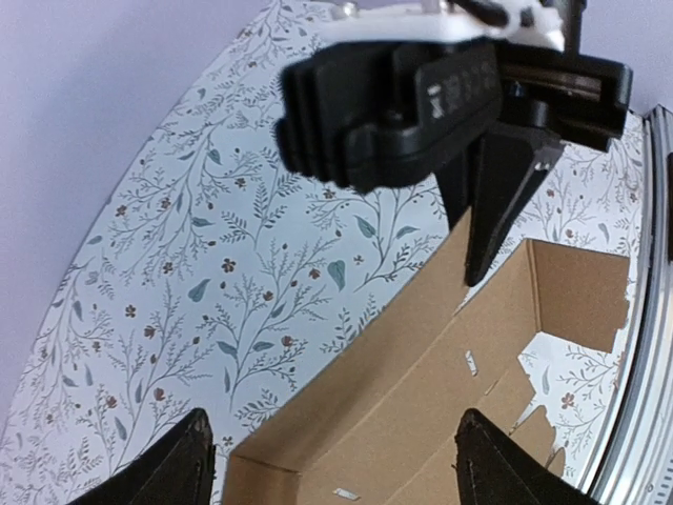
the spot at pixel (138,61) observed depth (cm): 39.7
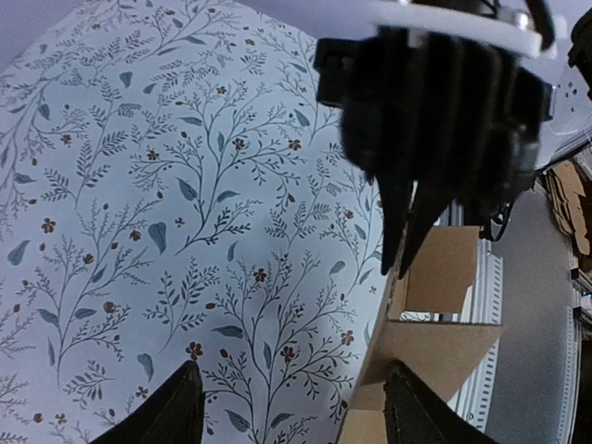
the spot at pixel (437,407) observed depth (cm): 6.3
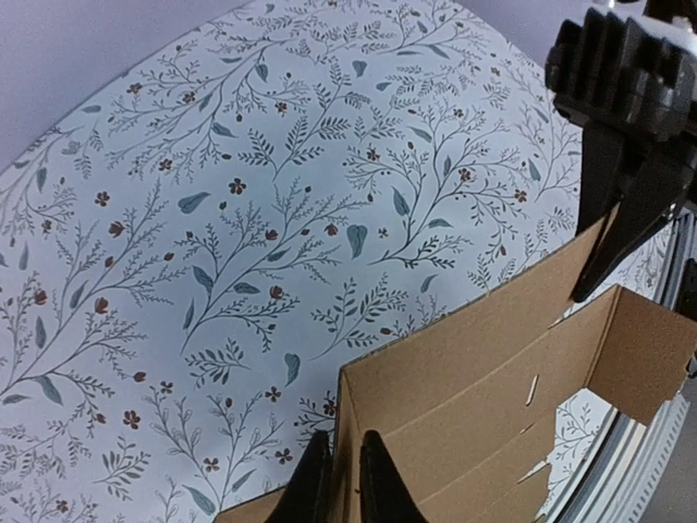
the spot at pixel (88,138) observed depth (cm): 33.1
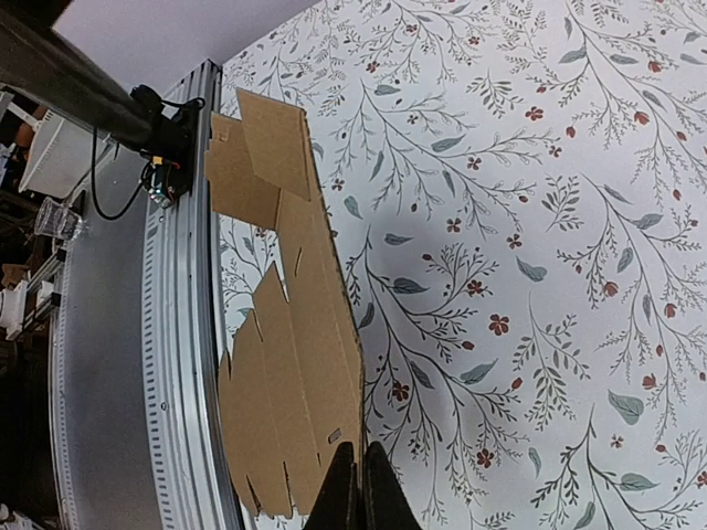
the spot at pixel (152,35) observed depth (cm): 54.5
